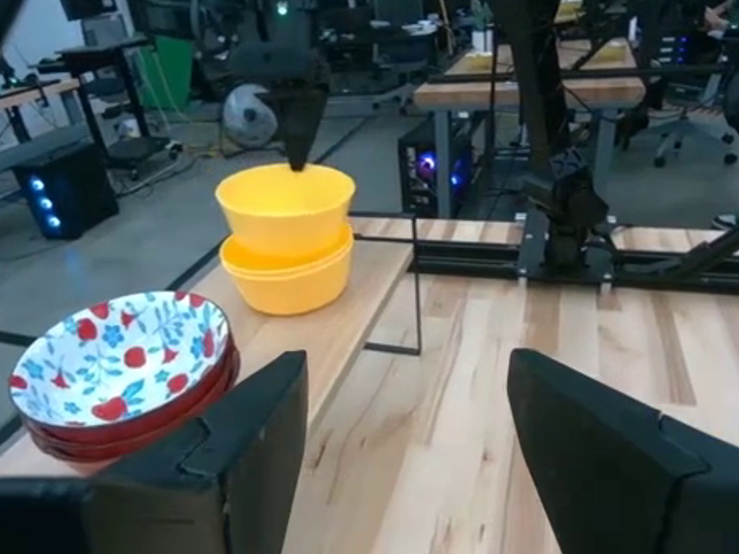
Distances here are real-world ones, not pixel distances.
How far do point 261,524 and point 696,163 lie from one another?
3.81 meters

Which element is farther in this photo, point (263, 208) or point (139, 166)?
point (139, 166)

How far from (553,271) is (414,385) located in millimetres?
273

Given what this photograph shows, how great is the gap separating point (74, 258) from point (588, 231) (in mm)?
3013

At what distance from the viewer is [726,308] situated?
2.093 feet

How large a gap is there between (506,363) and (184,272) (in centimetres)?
236.6

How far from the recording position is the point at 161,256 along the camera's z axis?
2875 mm

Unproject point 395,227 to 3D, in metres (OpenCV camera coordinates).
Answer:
(0.045, -0.085, 0.914)

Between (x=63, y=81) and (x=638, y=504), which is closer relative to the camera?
(x=638, y=504)

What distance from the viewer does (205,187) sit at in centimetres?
377.0

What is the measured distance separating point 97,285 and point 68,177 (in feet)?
3.02

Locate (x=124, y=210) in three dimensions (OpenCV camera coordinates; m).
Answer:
(-1.675, -0.457, 3.550)

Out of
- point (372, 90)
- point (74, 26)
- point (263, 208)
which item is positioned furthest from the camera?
point (372, 90)

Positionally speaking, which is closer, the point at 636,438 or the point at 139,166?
the point at 636,438

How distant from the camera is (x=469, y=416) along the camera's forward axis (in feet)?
1.74

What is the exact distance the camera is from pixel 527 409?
0.10m

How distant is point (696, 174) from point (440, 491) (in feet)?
10.83

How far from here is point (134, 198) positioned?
3.72 m

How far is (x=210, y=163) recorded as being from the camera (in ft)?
13.99

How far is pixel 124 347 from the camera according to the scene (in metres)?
0.34

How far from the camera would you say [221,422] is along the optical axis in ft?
0.23

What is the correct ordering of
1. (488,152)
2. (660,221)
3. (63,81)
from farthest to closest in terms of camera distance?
(63,81), (488,152), (660,221)

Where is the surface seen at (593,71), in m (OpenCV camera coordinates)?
(0.779, -0.715, 1.820)
